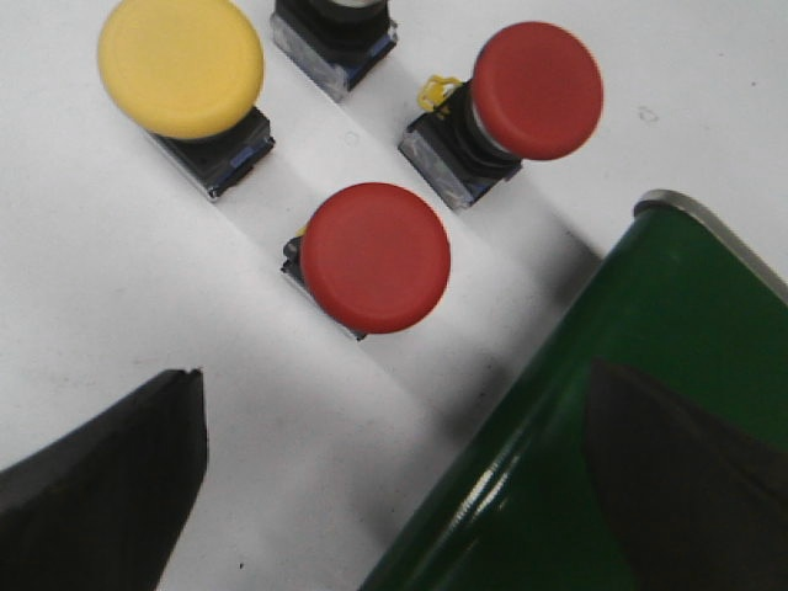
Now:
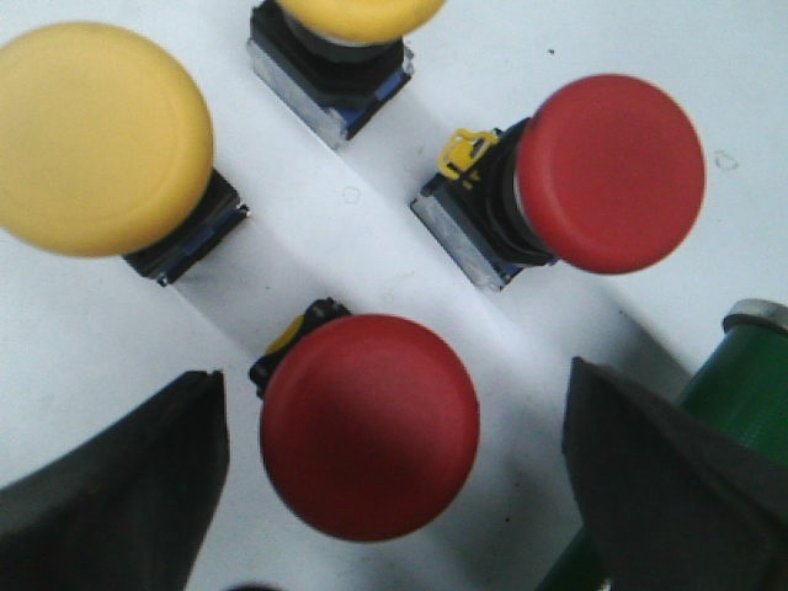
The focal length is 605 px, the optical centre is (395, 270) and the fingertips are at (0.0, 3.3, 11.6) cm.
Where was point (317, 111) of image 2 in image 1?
[325, 68]
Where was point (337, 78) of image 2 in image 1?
[341, 37]
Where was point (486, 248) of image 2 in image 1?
[458, 167]
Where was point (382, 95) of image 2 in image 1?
[374, 52]
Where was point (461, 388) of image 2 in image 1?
[437, 232]
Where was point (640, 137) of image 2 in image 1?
[555, 63]
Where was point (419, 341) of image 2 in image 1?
[407, 198]
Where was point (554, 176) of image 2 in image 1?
[497, 90]
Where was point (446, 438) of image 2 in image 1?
[426, 265]
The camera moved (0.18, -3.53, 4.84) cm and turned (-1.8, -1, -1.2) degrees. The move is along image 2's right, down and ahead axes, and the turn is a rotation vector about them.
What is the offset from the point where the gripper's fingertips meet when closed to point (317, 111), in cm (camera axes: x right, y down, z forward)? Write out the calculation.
Same point in image 1: (325, 68)
Lens distortion: small
Corrected for the turn = (325, 68) rotated by (1.8, 1, 1.2) degrees = (339, 46)
Parallax in y = 46 - 111 = -65 px
Pixels from centre = 46 - 270 = -224 px
Depth = (focal length * move down - pixels from centre * move ahead) / parallax = (605 * (-3.53) - (-224) * 4.84) / (-65) = (-2135.65 - (-1084.16)) / (-65) = -1051.49 / (-65) = 16.2 cm
Right of the camera = (x - centre x) * depth / focal length = (317 - 395) * 16.2 / 605 = -2.1 cm
Down from the camera = (y - centre y) * depth / focal length = (111 - 270) * 16.2 / 605 = -4.3 cm
Offset = (right, down, depth) - fingertips = (-2.1, -4.3, 16.2) - (0.0, 3.3, 11.6) = (-2.1, -7.6, 4.6) cm
If I closed now, would that point be between the fingertips? no
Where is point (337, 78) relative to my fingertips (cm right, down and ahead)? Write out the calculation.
Same point in image 1: (341, 37)
Lens distortion: small
Corrected for the turn = (341, 37) rotated by (1.8, 1, 1.2) degrees = (356, 14)
Parallax in y = 14 - 78 = -64 px
Pixels from centre = 14 - 270 = -256 px
Depth = (focal length * move down - pixels from centre * move ahead) / parallax = (605 * (-3.53) - (-256) * 4.84) / (-64) = (-2135.65 - (-1239.04)) / (-64) = -896.61 / (-64) = 14.0 cm
Right of the camera = (x - centre x) * depth / focal length = (337 - 395) * 14.0 / 605 = -1.3 cm
Down from the camera = (y - centre y) * depth / focal length = (78 - 270) * 14.0 / 605 = -4.4 cm
Offset = (right, down, depth) - fingertips = (-1.3, -4.4, 14.0) - (0.0, 3.3, 11.6) = (-1.3, -7.7, 2.4) cm
If I closed now, would that point be between the fingertips? no
